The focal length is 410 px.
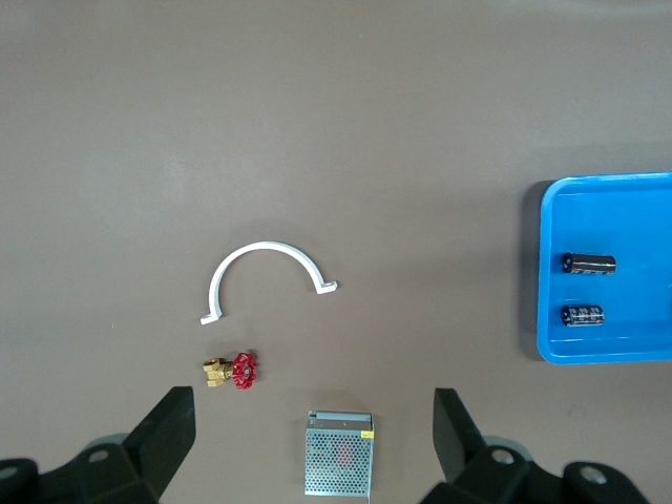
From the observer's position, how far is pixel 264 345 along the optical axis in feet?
1.990

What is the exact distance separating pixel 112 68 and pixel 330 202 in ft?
1.128

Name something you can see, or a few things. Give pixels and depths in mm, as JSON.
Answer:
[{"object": "table", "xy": [312, 397], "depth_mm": 619}]

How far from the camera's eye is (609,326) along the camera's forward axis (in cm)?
59.4

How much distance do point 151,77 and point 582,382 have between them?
76.1cm

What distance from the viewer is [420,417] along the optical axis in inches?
24.49

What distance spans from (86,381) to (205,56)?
0.511 metres

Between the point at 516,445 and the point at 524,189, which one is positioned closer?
the point at 524,189

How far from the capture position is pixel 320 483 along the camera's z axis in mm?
606

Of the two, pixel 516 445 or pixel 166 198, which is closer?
pixel 166 198

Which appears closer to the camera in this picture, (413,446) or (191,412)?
(191,412)

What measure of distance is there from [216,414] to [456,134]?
0.542m

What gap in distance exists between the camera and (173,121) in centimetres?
55.5

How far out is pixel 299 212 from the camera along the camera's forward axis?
57.4cm

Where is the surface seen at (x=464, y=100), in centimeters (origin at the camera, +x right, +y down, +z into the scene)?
(16.9, -21.1, 54.8)

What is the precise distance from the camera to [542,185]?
1.853 feet

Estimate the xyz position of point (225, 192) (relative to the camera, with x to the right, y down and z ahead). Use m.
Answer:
(-0.160, -0.090, 0.571)

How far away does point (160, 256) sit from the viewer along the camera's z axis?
1.925 feet
